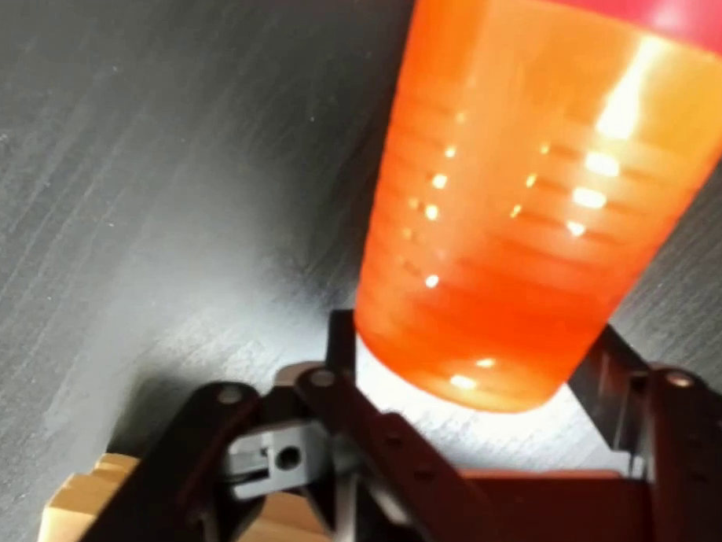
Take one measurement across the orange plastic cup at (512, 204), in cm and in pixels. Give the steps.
Actual span ~ 6.0 cm
Edge pixels: (381, 175), (663, 239)
Apparent span = sqrt((663 - 381)**2 + (239 - 175)**2) = 289 px
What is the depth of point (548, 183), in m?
0.103
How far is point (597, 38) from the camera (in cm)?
9.2
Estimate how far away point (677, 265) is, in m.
0.184
